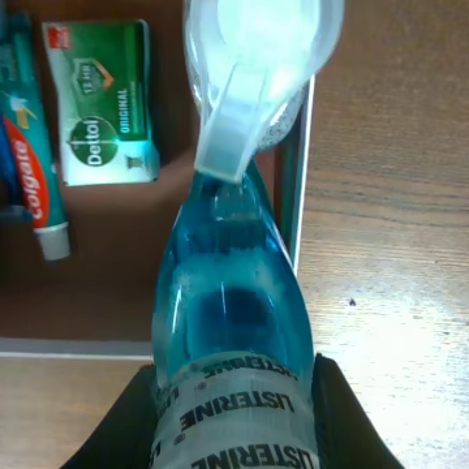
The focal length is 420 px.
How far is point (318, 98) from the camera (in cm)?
26.0
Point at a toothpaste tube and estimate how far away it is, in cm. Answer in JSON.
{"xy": [18, 90], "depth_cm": 24.2}
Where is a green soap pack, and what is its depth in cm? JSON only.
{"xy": [97, 50], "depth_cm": 22.2}
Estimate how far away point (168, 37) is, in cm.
24.7
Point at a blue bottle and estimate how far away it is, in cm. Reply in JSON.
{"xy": [232, 334], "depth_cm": 8.6}
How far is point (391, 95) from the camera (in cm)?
25.9
